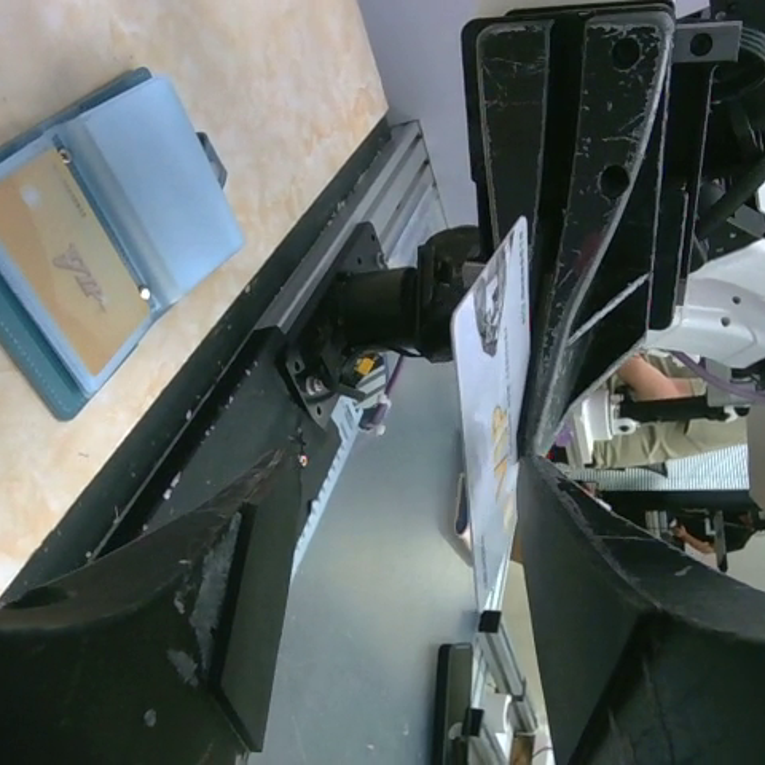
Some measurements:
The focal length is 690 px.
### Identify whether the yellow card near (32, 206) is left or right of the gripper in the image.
The yellow card near (32, 206) lies to the gripper's left.

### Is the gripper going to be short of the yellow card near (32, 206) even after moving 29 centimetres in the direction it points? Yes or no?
No

